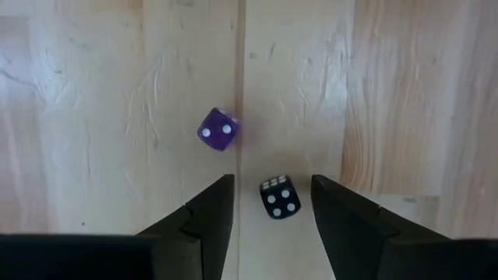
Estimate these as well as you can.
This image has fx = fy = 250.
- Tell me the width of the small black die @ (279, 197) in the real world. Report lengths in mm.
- 14 millimetres
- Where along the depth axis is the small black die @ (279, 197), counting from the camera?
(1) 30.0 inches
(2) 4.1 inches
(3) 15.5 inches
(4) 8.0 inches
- (2) 4.1 inches
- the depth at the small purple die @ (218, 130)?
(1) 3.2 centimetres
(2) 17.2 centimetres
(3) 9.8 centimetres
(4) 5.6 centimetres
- (3) 9.8 centimetres
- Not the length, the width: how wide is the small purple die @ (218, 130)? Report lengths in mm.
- 13 millimetres
